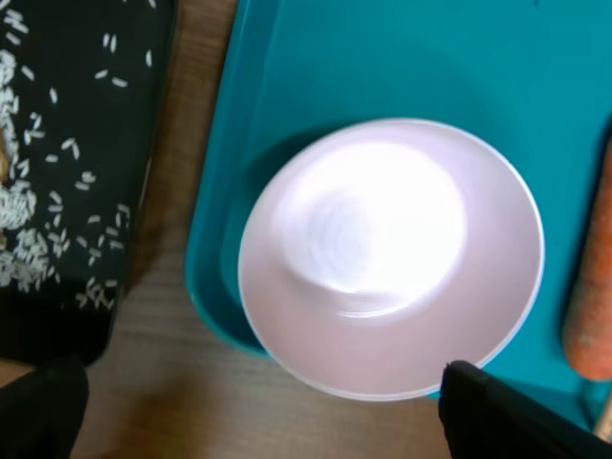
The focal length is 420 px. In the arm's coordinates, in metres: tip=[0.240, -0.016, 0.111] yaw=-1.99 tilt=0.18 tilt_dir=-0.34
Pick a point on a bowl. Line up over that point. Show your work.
Bowl: at (393, 253)
Spot straight below the gripper: (266, 258)
Error right in the image ≈ 0.060 m
Error up in the image ≈ -0.004 m
Image right, in the arm's axes = (cos(yaw), sin(yaw)) = (cos(-1.99), sin(-1.99)) = (-0.407, -0.913)
Image up, in the arm's axes = (-sin(yaw), cos(yaw)) = (0.913, -0.407)
Move = error right · image right + error up · image up = 0.060 · (-0.407, -0.913) + (-0.004) · (0.913, -0.407) = (-0.028, -0.053) m
New position = tip + move = (0.240, -0.016) + (-0.028, -0.053) = (0.212, -0.069) m
Length of the move = √((-0.028)² + (-0.053)²) = 0.060 m
Already lined up (within 0.02 m)? 0.060 ≥ 0.02, so no
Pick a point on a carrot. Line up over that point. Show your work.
Carrot: at (604, 313)
Spot straight below the gripper: (266, 258)
Error right in the image ≈ 0.159 m
Error up in the image ≈ -0.028 m
Image right, in the arm's axes = (cos(yaw), sin(yaw)) = (cos(-1.99), sin(-1.99)) = (-0.407, -0.913)
Image up, in the arm's axes = (-sin(yaw), cos(yaw)) = (0.913, -0.407)
Move = error right · image right + error up · image up = 0.159 · (-0.407, -0.913) + (-0.028) · (0.913, -0.407) = (-0.090, -0.134) m
New position = tip + move = (0.240, -0.016) + (-0.090, -0.134) = (0.150, -0.150) m
Length of the move = √((-0.090)² + (-0.134)²) = 0.161 m
Already lined up (within 0.02 m)? 0.161 ≥ 0.02, so no
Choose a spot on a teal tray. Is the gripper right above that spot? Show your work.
Teal tray: at (523, 70)
Spot straight below the gripper: (266, 258)
Error right in the image ≈ 0.114 m
Error up in the image ≈ 0.079 m
Image right, in the arm's axes = (cos(yaw), sin(yaw)) = (cos(-1.99), sin(-1.99)) = (-0.407, -0.913)
Image up, in the arm's axes = (-sin(yaw), cos(yaw)) = (0.913, -0.407)
Move = error right · image right + error up · image up = 0.114 · (-0.407, -0.913) + 0.079 · (0.913, -0.407) = (0.026, -0.136) m
New position = tip + move = (0.240, -0.016) + (0.026, -0.136) = (0.266, -0.152) m
Length of the move = √(0.026² + (-0.136)²) = 0.138 m
Lined up (within 0.02 m)? 0.138 ≥ 0.02, so no
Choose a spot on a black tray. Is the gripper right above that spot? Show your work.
Black tray: at (32, 327)
Spot straight below the gripper: (266, 258)
Error right in the image ≈ -0.121 m
Error up in the image ≈ -0.050 m
Image right, in the arm's axes = (cos(yaw), sin(yaw)) = (cos(-1.99), sin(-1.99)) = (-0.407, -0.913)
Image up, in the arm's axes = (-sin(yaw), cos(yaw)) = (0.913, -0.407)
Move = error right · image right + error up · image up = -0.121 · (-0.407, -0.913) + (-0.050) · (0.913, -0.407) = (0.004, 0.131) m
New position = tip + move = (0.240, -0.016) + (0.004, 0.131) = (0.244, 0.115) m
Length of the move = √(0.004² + 0.131²) = 0.131 m
Lined up (within 0.02 m)? 0.131 ≥ 0.02, so no
